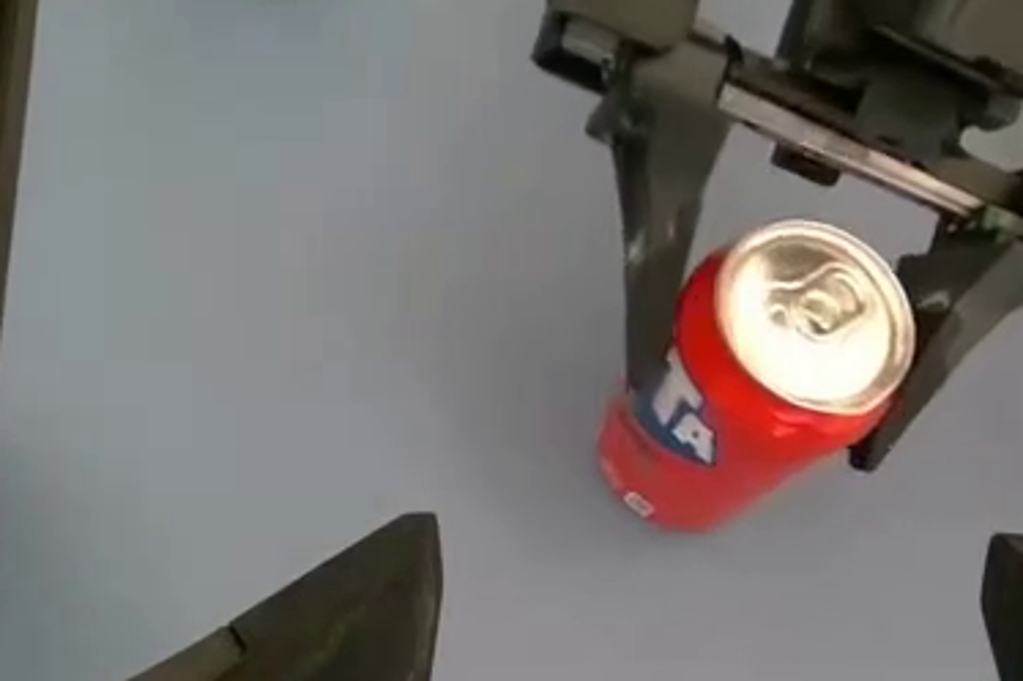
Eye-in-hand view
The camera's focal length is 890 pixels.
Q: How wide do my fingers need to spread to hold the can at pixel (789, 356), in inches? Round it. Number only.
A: 2
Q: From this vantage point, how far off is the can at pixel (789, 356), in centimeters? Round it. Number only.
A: 23
